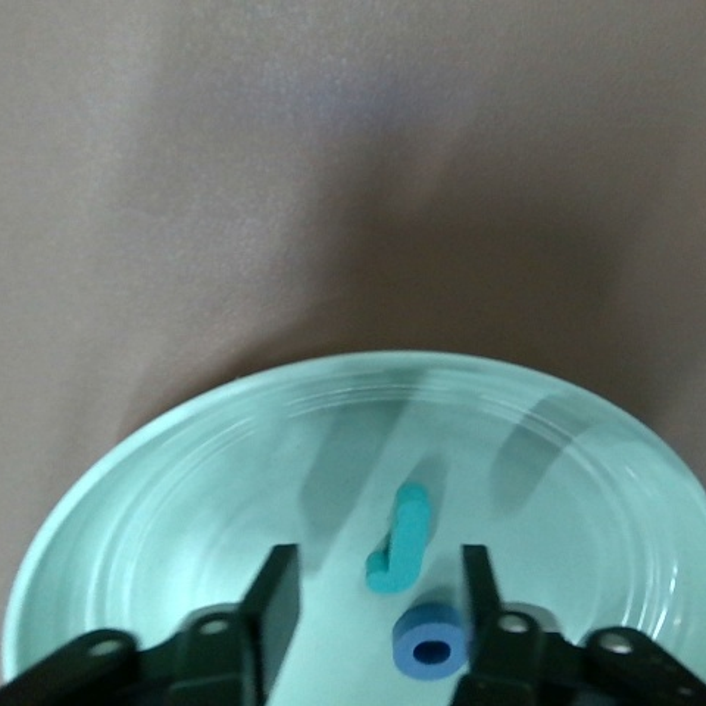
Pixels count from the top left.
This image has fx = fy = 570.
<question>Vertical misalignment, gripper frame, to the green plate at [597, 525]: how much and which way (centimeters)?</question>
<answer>1.4 up</answer>
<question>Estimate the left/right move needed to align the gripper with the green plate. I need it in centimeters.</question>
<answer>6.4 to the right</answer>
